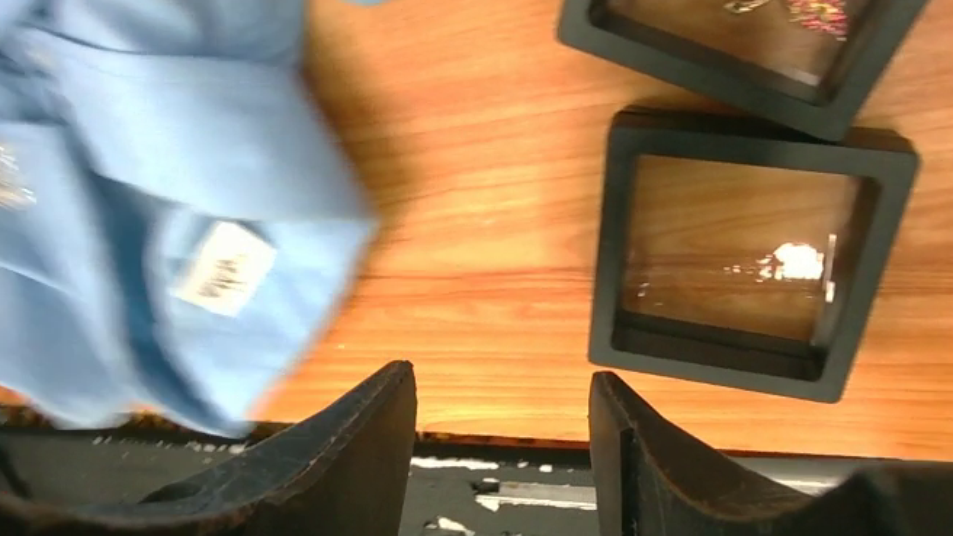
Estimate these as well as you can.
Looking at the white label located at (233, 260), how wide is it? In reality, the white label located at (233, 260) is 2.3 cm wide.
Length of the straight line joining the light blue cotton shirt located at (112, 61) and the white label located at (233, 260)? The real-world distance between the light blue cotton shirt located at (112, 61) and the white label located at (233, 260) is approximately 6.8 cm.
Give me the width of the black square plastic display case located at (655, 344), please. The black square plastic display case located at (655, 344) measures 6.9 cm across.
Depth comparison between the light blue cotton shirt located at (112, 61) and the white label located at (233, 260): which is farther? Of the light blue cotton shirt located at (112, 61) and the white label located at (233, 260), the one with the larger depth is the white label.
